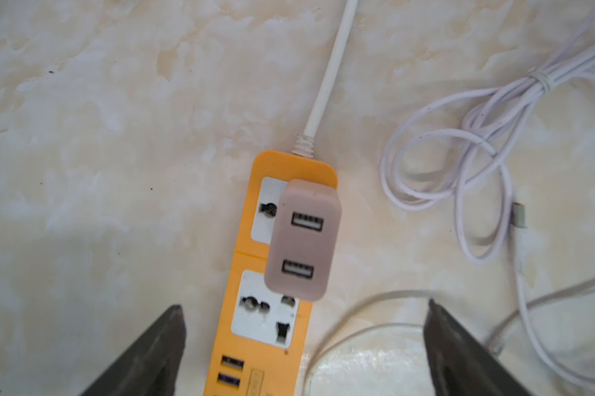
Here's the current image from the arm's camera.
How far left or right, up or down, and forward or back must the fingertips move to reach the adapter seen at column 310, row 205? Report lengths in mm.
Right 1 mm, up 19 mm and forward 35 mm
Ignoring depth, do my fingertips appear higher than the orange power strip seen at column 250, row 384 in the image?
Yes
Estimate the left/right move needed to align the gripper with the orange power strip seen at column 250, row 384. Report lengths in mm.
Left 30 mm
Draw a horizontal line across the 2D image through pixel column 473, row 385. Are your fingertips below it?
No
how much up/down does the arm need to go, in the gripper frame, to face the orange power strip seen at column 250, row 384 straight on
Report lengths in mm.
Down 86 mm
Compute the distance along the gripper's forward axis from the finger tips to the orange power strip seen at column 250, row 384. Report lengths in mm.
29 mm
